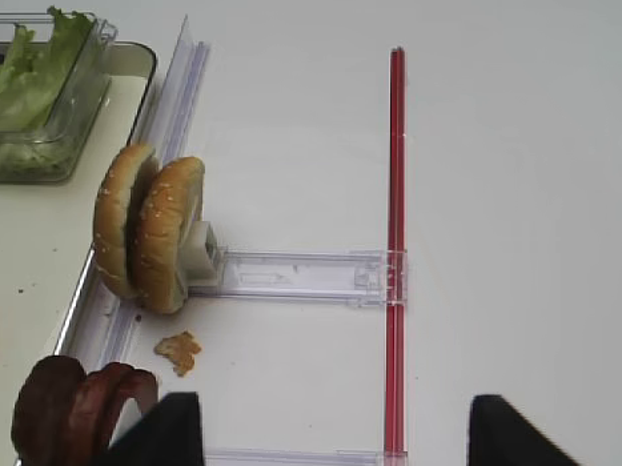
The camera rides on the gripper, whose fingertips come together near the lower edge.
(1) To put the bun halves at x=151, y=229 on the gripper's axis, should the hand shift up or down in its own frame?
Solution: down
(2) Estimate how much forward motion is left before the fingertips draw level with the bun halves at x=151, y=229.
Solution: 22.1 centimeters
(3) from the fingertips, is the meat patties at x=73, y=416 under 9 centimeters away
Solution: no
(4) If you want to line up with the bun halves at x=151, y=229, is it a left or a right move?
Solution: left
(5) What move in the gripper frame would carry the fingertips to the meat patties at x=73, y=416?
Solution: left 11.5 centimeters, down 9.4 centimeters, forward 14.6 centimeters
